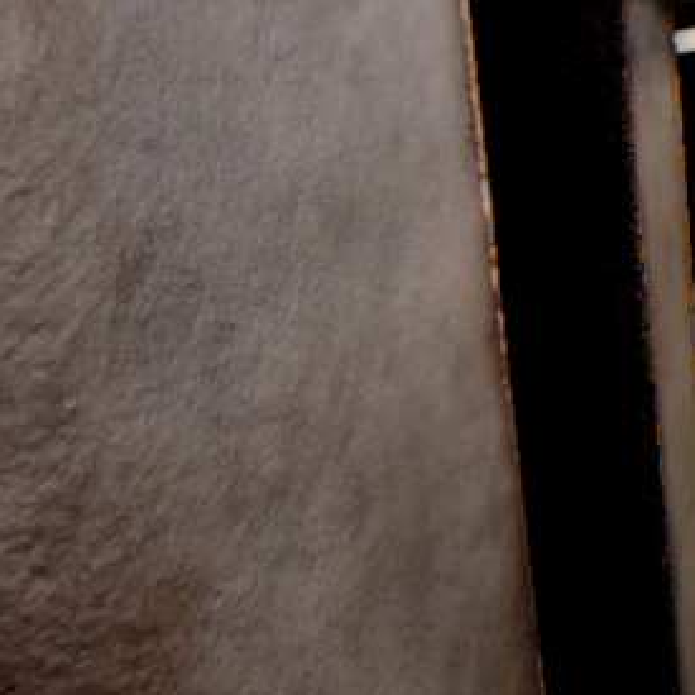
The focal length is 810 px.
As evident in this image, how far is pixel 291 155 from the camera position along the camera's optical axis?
1078mm

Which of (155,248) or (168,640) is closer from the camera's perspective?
(155,248)

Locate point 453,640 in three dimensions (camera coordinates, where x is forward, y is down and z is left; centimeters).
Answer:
(156, 50, -18)

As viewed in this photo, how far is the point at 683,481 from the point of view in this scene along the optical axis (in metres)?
2.83

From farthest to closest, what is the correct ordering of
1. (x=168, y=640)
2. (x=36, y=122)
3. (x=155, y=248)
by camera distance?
(x=168, y=640), (x=155, y=248), (x=36, y=122)

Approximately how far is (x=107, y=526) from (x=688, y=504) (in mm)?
2437

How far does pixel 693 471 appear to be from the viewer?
293cm

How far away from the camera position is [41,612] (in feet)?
2.71

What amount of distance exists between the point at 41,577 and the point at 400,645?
2.42 feet

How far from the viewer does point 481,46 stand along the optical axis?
2.33m

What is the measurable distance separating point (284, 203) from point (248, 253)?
0.10 meters

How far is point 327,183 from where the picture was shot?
1.15 metres

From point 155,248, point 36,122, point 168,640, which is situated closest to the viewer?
point 36,122

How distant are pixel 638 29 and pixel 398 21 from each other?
4.34 feet

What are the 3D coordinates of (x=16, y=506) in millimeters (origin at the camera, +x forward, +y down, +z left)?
(789, 151, 325)

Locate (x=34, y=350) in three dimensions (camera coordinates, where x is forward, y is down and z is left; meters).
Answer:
(0.78, 0.00, 0.31)

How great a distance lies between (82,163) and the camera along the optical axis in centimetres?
80

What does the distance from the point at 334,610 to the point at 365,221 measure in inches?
22.4

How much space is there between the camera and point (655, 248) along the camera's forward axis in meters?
2.51

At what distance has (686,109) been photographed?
341 centimetres

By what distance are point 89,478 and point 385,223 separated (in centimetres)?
64

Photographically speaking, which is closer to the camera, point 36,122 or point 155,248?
point 36,122
